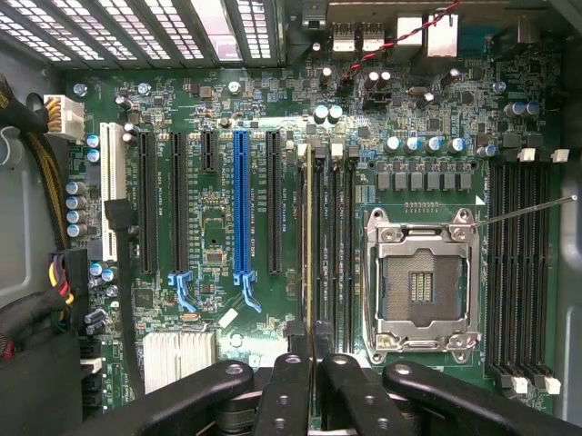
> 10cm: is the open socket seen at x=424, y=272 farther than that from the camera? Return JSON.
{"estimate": true}
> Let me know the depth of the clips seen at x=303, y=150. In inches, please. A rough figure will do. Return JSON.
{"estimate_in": 8}
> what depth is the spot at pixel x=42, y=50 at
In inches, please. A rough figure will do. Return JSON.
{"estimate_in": 8}
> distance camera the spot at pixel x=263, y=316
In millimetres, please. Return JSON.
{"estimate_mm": 236}
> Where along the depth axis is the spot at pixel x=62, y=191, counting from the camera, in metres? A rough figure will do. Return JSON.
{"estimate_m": 0.23}
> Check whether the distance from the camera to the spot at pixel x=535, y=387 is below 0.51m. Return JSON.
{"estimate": true}
